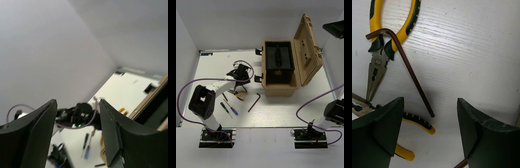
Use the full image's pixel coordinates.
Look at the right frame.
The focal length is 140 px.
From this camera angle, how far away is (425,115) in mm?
217

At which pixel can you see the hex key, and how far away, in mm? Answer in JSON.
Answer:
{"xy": [412, 71], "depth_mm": 193}

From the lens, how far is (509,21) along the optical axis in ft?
0.673

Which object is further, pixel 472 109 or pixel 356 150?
pixel 472 109

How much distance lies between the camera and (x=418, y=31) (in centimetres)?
19.1

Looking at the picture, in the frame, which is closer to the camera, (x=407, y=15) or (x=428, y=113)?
(x=407, y=15)

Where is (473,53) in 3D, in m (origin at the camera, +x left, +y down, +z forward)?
(-0.057, -0.046, 0.208)

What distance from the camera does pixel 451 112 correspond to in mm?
222

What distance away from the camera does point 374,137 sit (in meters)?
0.080

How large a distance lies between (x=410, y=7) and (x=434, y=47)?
0.198ft

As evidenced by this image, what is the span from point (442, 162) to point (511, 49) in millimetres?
221

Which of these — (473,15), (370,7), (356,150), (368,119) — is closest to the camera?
(356,150)

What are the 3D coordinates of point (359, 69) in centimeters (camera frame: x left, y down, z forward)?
(10.7, -2.1, 19.0)

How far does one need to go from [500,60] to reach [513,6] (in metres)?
0.079

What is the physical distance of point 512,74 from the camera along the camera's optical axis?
22.4cm

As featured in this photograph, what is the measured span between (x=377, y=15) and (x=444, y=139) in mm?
208

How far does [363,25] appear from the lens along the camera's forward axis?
0.179 metres

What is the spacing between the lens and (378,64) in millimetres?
183
